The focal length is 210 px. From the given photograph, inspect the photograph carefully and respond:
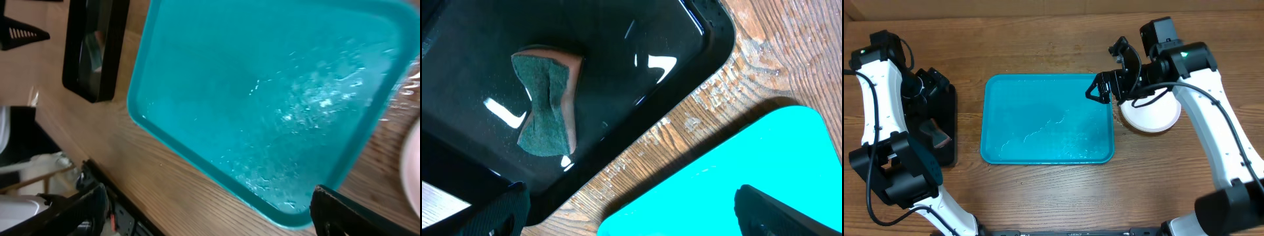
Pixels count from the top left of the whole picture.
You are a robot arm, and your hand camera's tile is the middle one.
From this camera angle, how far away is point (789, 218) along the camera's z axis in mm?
65

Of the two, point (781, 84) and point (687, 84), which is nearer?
point (687, 84)

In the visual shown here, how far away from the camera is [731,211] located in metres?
0.295

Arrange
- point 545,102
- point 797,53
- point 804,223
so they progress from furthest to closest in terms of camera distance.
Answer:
1. point 797,53
2. point 545,102
3. point 804,223

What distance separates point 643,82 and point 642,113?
0.030m

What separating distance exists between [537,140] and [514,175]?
0.081 m

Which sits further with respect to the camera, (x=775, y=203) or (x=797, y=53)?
(x=797, y=53)

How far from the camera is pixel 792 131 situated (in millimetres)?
246

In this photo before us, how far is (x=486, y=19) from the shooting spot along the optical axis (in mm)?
170

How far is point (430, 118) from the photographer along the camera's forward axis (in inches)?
7.87

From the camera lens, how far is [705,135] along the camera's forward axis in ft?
0.789

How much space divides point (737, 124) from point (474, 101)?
26.9 cm

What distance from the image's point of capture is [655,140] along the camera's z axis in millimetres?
237

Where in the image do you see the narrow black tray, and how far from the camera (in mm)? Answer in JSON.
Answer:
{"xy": [638, 39], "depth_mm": 187}

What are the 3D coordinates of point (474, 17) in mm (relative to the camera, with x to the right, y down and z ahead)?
(-127, -81, 169)

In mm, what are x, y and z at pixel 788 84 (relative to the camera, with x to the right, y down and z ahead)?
(164, -37, 223)

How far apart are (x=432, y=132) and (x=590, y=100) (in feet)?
0.515

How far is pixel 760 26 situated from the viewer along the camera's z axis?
0.641 feet
